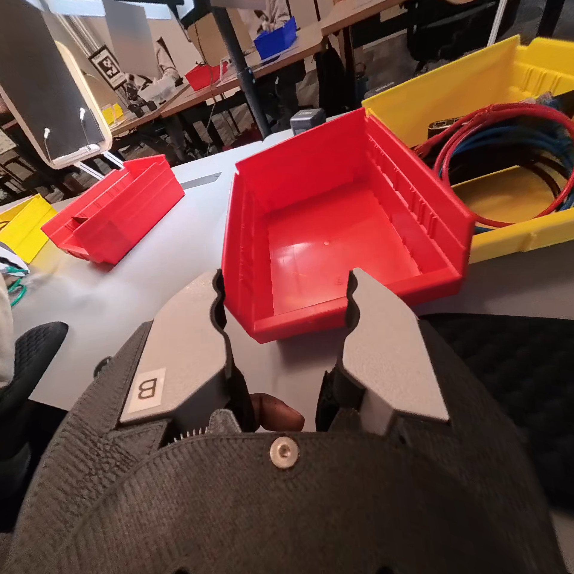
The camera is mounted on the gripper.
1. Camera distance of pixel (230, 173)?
65.1 centimeters
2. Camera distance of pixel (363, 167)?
39.6 centimeters
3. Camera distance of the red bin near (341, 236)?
35.6 centimeters
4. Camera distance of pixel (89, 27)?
295.4 centimeters
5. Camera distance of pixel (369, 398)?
6.5 centimeters
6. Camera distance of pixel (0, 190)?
341.6 centimeters
